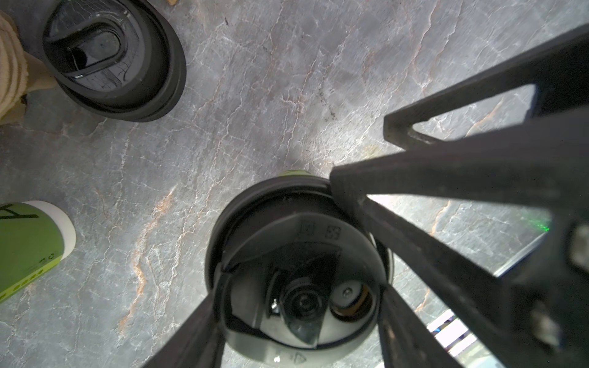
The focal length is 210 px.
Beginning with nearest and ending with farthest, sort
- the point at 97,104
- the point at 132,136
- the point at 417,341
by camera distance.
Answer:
the point at 417,341 → the point at 97,104 → the point at 132,136

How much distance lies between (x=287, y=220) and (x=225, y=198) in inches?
5.65

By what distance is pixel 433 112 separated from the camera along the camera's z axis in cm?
10.3

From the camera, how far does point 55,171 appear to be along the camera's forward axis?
19.2 centimetres

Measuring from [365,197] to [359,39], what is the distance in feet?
0.52

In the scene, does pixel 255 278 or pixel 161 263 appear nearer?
pixel 255 278

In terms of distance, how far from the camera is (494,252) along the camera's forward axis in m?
0.22

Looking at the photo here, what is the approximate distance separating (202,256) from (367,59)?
0.24 m

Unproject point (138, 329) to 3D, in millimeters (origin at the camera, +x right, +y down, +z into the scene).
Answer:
(-177, 153, 229)

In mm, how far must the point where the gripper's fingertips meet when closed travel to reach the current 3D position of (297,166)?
122

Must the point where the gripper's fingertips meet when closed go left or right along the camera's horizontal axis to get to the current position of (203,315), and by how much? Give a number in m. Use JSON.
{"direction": "left", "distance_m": 0.031}

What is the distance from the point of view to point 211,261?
0.09 m

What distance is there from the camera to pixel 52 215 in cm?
18.9

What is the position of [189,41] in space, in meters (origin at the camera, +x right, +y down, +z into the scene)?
(-0.091, -0.110, 0.174)

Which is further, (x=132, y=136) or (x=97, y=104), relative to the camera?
(x=132, y=136)

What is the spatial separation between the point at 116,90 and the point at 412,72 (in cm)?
23.6

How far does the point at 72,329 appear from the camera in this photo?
0.23 meters

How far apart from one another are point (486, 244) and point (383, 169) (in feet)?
0.81

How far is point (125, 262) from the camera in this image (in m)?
0.21

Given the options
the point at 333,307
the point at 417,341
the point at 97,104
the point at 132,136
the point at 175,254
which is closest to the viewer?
the point at 417,341

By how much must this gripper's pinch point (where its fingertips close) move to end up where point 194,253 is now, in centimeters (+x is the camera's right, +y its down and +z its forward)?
(-10.6, 1.8, 11.8)

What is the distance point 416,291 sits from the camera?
0.754ft

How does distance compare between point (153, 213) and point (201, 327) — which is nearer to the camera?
point (201, 327)

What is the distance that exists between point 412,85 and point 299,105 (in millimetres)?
103

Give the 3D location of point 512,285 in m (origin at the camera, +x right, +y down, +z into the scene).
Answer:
(0.062, 0.028, 0.060)

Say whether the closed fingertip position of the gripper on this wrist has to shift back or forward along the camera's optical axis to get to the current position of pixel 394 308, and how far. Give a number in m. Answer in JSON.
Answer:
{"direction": "back", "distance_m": 0.020}

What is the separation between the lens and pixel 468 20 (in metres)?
0.18
